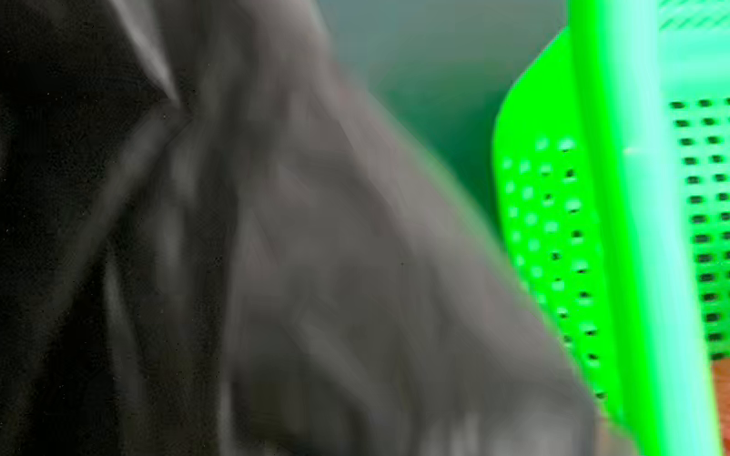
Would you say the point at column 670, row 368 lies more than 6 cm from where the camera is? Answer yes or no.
yes
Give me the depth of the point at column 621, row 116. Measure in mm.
It's 124 mm away.
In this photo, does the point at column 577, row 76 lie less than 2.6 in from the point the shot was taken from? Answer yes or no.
no
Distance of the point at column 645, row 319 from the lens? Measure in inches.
It's roughly 4.7 in from the lens.
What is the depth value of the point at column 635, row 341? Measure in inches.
It's roughly 4.8 in from the lens.
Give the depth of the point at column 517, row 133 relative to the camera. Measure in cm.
It's about 21.1 cm away.
